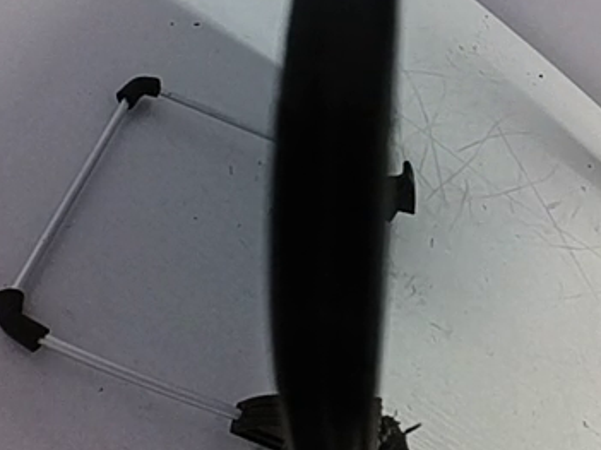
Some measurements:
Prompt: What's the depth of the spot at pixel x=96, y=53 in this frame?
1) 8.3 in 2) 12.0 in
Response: 2

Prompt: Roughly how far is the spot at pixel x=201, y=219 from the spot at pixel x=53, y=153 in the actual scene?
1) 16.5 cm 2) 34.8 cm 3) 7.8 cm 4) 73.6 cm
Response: 3

